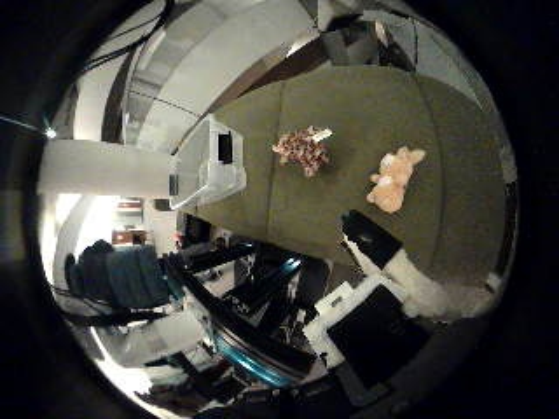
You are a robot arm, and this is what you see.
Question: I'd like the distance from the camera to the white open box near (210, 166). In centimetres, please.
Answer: 35.8cm, roughly.

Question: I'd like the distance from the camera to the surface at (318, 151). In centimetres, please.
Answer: 30.4cm, roughly.

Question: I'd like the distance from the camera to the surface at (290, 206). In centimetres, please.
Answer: 43.5cm, roughly.

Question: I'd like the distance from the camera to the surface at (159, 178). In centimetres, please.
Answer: 112.1cm, roughly.

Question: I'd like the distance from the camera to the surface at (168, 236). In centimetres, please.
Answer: 257.3cm, roughly.

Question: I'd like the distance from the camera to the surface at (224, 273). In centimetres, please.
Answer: 135.0cm, roughly.

